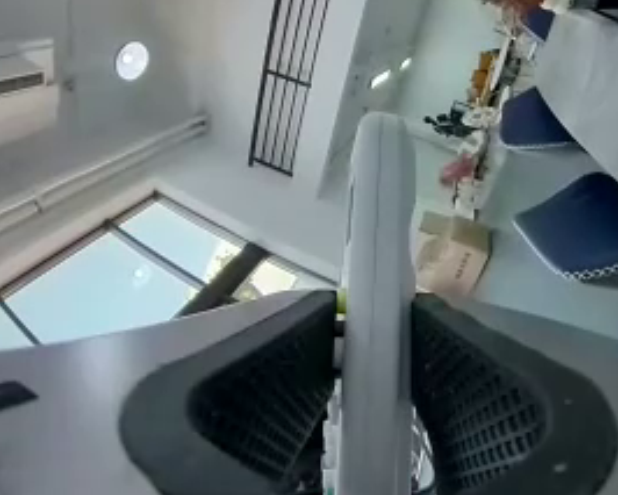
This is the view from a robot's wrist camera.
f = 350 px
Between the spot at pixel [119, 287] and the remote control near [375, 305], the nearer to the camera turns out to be the remote control near [375, 305].
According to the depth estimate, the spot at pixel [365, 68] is 14.9 feet from the camera.
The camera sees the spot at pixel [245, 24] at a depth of 13.9 feet.
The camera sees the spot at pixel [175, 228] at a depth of 16.3 feet.
